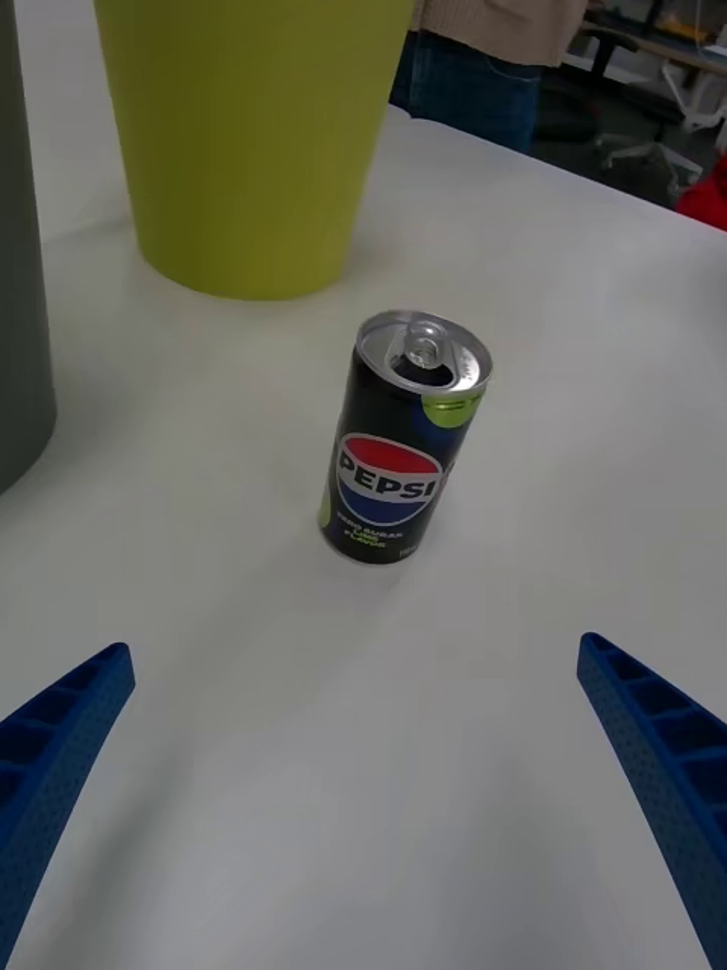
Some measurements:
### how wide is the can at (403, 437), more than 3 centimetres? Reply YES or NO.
YES

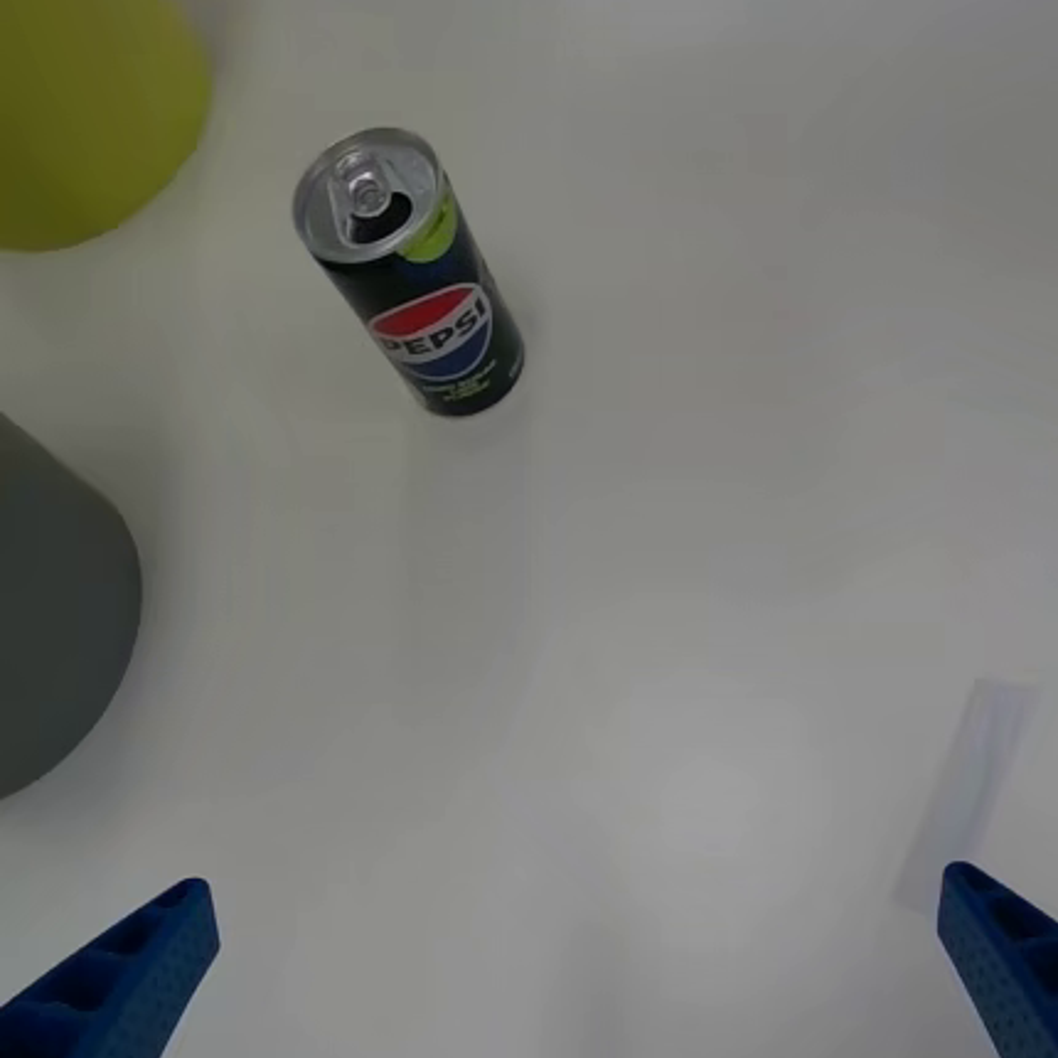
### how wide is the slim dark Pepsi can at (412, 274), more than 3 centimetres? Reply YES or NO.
YES

